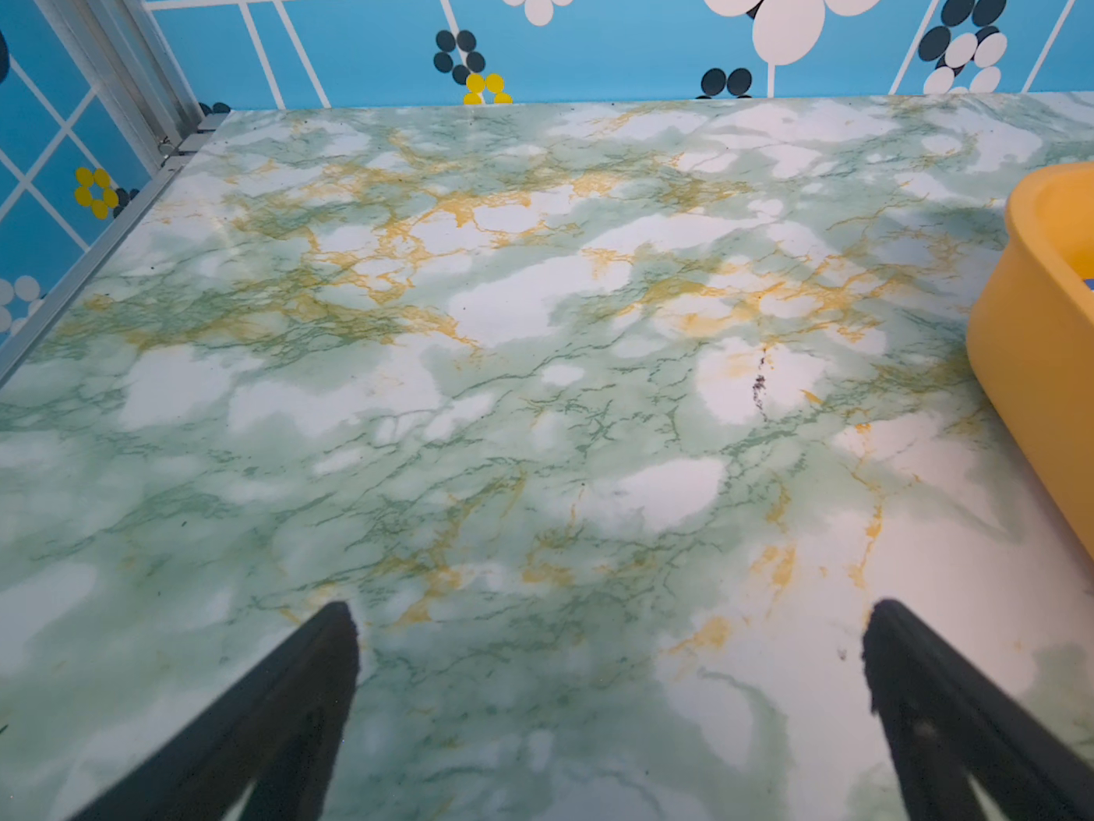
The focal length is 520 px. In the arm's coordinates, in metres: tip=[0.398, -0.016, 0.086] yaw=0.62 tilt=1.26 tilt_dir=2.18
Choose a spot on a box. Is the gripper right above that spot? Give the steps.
Box: pixel (1092, 410)
Spot straight below the gripper: (593, 725)
Gap right in the image: about 0.156 m
Gap up in the image: about 0.069 m
Image right, in the arm's axes = (cos(yaw), sin(yaw)) = (cos(0.62), sin(0.62)) = (0.814, 0.581)
Image up, in the arm's axes = (-sin(yaw), cos(yaw)) = (-0.581, 0.814)
Move = gap right * image right + gap up * image up = 0.156 * (0.814, 0.581) + 0.069 * (-0.581, 0.814) = (0.087, 0.147) m
New position = tip + move = (0.398, -0.016) + (0.087, 0.147) = (0.485, 0.131) m
Distance to move = sqrt(0.087^2 + 0.147^2) = 0.171 m
Lined up (within 0.02 m)? 0.171 >= 0.02, so no
